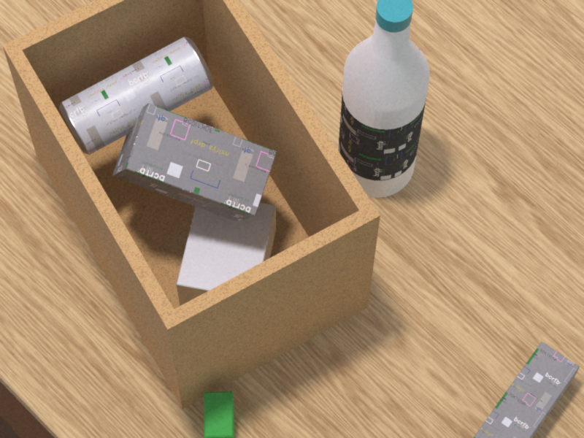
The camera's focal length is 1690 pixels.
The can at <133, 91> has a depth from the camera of 1.50 m.
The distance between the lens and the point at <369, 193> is 1.64 m.
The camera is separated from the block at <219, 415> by 1.52 m.
